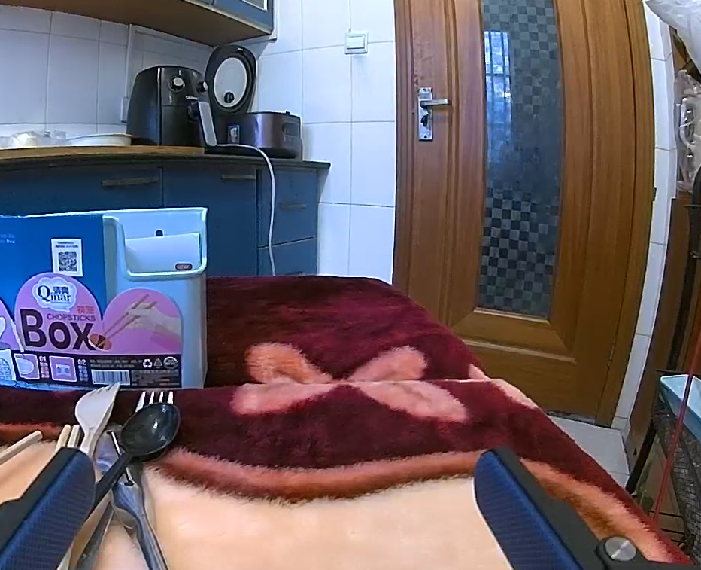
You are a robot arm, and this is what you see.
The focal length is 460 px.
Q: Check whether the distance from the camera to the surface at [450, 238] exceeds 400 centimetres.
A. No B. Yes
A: A. No
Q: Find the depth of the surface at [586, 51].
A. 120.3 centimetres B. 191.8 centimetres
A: A. 120.3 centimetres
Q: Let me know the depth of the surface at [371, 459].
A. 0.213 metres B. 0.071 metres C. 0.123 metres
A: A. 0.213 metres
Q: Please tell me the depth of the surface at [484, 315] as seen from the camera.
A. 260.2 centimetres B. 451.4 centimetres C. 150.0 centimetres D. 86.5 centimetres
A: C. 150.0 centimetres
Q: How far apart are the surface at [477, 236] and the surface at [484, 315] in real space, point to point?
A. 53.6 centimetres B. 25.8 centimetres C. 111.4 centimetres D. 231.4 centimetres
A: B. 25.8 centimetres
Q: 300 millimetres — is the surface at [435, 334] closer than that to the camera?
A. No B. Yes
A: A. No
